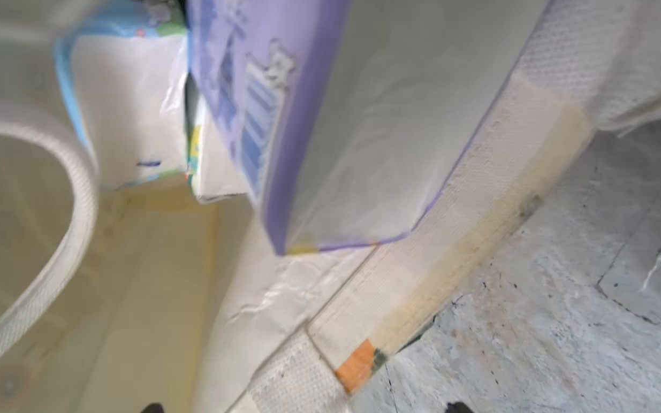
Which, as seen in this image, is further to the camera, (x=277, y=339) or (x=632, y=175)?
(x=277, y=339)

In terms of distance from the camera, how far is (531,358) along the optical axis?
0.161 meters

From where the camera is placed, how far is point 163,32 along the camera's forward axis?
0.159 metres

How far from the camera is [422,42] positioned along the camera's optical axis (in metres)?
0.082

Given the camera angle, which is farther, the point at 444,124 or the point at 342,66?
the point at 444,124

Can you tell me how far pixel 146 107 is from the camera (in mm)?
184

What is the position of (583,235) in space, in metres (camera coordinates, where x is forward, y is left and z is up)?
(0.133, -0.086, -0.010)

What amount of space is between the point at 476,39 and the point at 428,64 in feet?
0.042

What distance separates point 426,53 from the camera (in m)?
0.084

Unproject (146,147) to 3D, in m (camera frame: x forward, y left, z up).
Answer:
(0.201, 0.107, 0.032)

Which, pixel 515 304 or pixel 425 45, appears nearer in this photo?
pixel 425 45

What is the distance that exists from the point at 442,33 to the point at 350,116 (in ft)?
0.083

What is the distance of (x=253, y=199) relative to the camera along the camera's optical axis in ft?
0.348

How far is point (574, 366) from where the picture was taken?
0.147 meters

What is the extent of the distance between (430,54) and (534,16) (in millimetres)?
29

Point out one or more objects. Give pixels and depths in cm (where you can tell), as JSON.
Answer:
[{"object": "bag", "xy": [414, 268]}, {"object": "purple pack", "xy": [328, 68], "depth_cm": 7.7}]

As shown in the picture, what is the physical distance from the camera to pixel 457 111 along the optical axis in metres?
0.099

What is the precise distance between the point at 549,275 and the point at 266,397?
125mm
